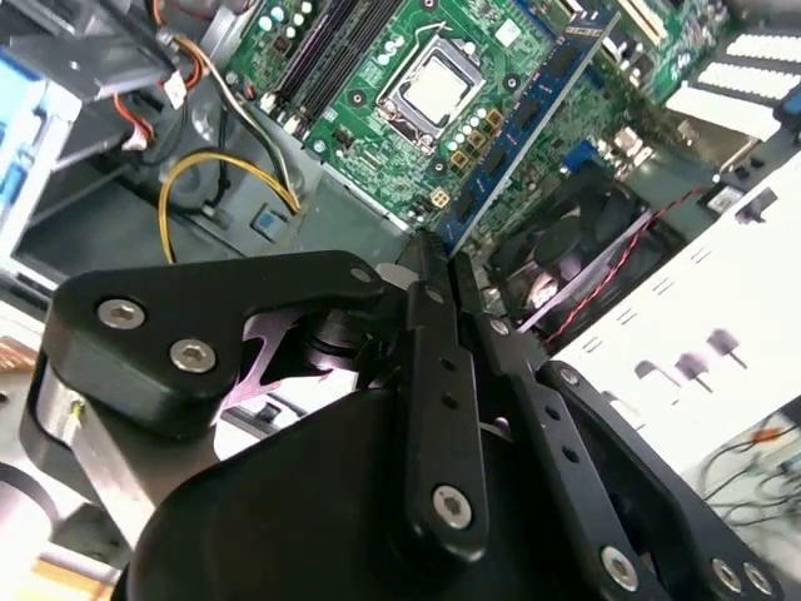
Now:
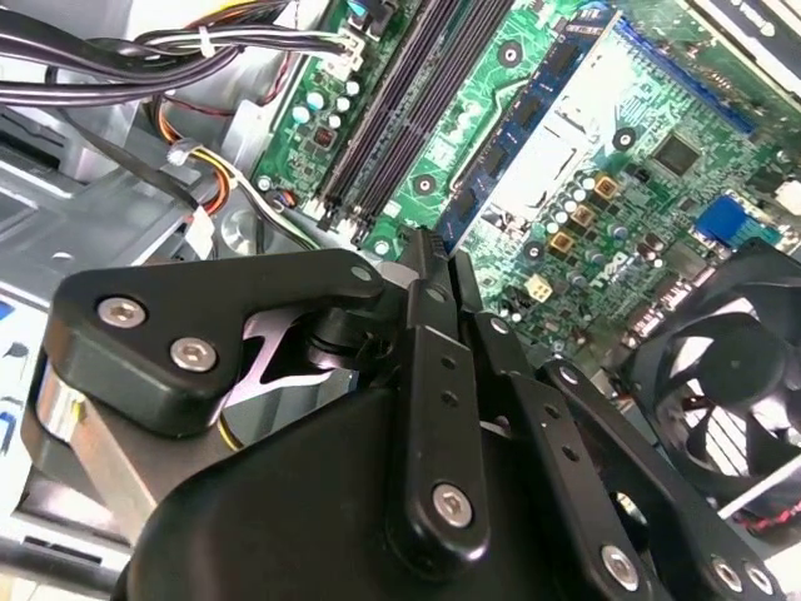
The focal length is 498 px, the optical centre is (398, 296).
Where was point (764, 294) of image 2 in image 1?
[587, 199]
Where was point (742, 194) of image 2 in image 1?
[599, 141]
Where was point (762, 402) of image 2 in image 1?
[565, 261]
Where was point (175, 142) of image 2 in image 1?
[164, 25]
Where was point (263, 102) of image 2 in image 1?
[237, 12]
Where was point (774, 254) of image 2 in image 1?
[597, 169]
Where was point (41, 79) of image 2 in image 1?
out of view
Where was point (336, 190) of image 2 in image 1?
[286, 90]
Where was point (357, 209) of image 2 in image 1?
[302, 109]
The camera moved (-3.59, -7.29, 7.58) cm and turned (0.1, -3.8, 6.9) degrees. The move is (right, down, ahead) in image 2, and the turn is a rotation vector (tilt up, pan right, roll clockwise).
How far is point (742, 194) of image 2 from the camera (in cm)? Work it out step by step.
Same point in image 1: (599, 141)
Lens distortion: small
Without the rotation = (599, 141) rotated by (-0.1, 3.8, -6.9) degrees = (617, 112)
Disparity in x = 617 - 742 = -125 px
Pixels from centre = 617 - 398 = 219 px
Depth = (focal length · move right - pixels from centre · move ahead) / disparity = (498 · (-3.59) - 219 · 7.58) / (-125) = (-1787.82 - 1660.02) / (-125) = -3447.84 / (-125) = 27.6 cm
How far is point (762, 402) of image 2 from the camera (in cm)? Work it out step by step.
Same point in image 1: (565, 261)
Lens distortion: small
Without the rotation = (565, 261) rotated by (-0.1, 3.8, -6.9) degrees = (597, 239)
Disparity in x = 597 - 762 = -165 px
Pixels from centre = 597 - 398 = 199 px
Depth = (focal length · move right - pixels from centre · move ahead) / disparity = (498 · (-3.59) - 199 · 7.58) / (-165) = (-1787.82 - 1508.42) / (-165) = -3296.24 / (-165) = 20.0 cm
